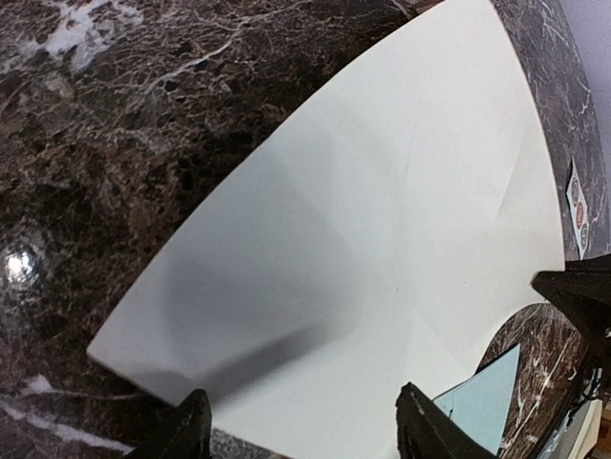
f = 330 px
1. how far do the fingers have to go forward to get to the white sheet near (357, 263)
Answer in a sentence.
The remaining forward travel before the fingers are even with the white sheet near (357, 263) is 46 mm.
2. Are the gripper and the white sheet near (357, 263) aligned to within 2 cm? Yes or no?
no
